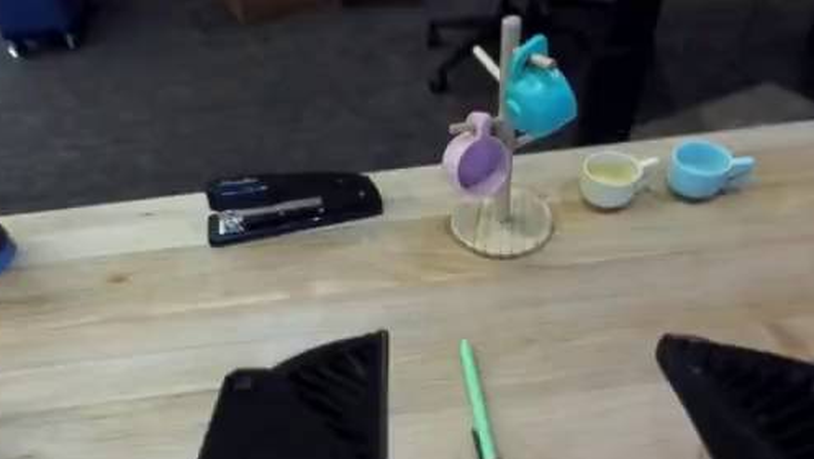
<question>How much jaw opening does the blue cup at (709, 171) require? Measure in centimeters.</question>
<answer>Approximately 7.9 centimeters.</answer>
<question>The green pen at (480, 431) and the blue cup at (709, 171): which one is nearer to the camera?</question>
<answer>The green pen.</answer>
